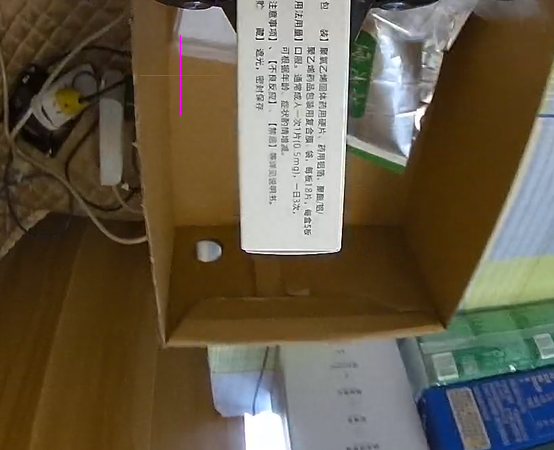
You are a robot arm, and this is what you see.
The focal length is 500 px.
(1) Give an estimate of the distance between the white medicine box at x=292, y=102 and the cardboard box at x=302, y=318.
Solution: 28.9 cm
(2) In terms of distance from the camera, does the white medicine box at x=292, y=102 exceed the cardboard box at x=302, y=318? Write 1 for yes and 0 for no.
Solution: 0
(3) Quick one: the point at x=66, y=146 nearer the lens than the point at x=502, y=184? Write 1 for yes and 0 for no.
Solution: 0
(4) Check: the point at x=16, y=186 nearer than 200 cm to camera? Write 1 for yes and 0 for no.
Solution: 1
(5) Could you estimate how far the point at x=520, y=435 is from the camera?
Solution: 43.2 cm
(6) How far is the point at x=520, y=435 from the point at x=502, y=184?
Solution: 29.1 cm
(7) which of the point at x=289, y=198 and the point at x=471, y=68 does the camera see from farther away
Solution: the point at x=471, y=68
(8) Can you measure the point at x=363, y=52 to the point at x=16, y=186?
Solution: 69.6 cm
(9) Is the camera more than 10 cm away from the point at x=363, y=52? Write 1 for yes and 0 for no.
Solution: 1
